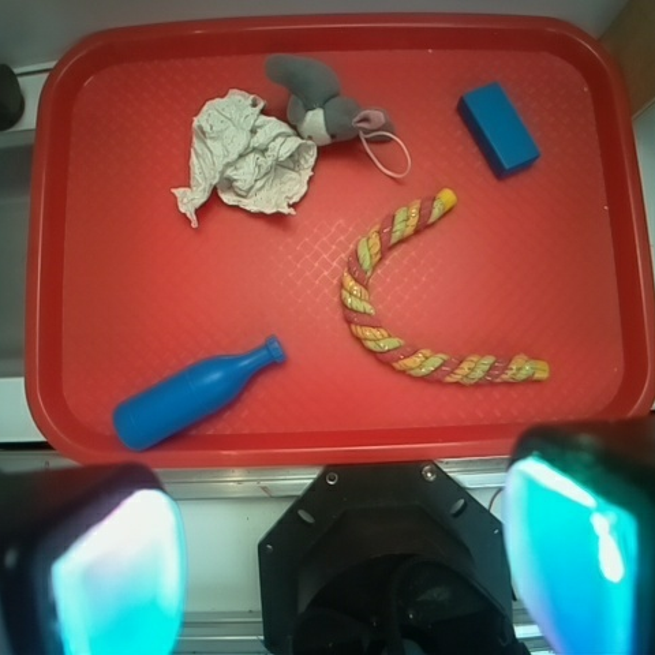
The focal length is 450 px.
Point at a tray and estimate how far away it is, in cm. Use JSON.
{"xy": [535, 269], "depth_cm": 30.7}
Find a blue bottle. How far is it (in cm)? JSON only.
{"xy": [201, 389], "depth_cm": 26.1}
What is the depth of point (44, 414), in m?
0.28
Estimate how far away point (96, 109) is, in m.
0.32
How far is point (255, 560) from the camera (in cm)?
28.7
